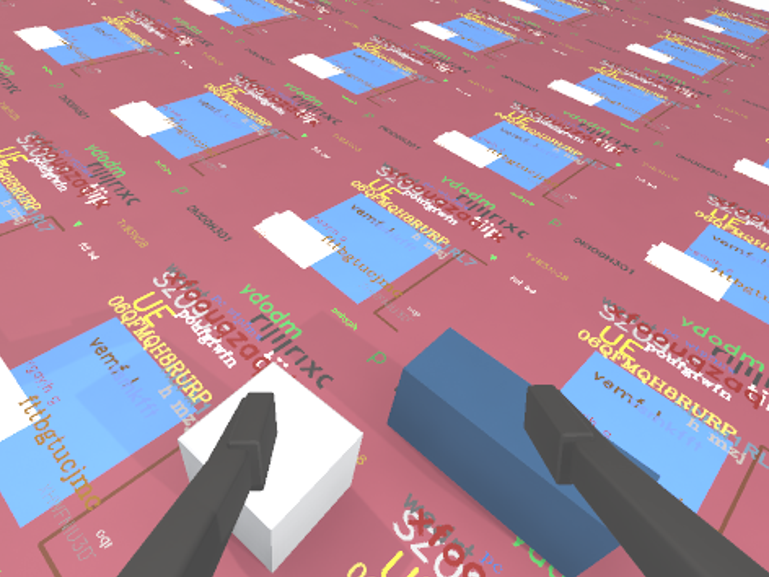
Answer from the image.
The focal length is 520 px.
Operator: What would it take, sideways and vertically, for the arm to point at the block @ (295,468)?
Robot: left by 30 millimetres / down by 45 millimetres
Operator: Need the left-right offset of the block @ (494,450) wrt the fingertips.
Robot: right by 43 millimetres
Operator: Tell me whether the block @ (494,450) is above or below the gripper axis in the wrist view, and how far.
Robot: down by 50 millimetres
